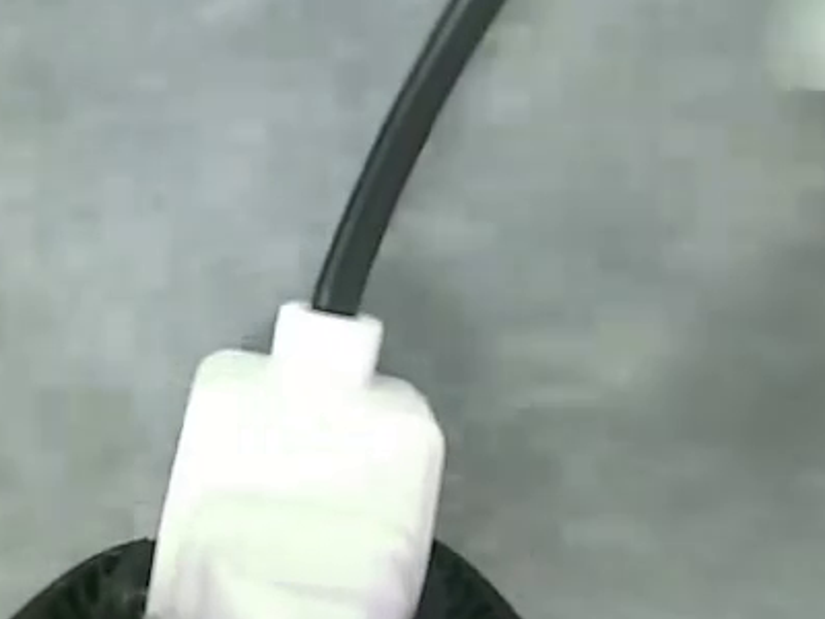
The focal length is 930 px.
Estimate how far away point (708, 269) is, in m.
0.118
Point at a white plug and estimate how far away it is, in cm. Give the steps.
Location: (306, 473)
Edge pixels: (160, 535), (426, 572)
Size in the image = √((426 - 160)² + (572 - 535)²) = 269 px
Physical size ≈ 3.1 cm
Depth = focal length × physical size / size in the image = 930 × 3.1 / 269 = 10.7 cm
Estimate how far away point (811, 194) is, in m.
0.115
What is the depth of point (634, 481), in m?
0.130
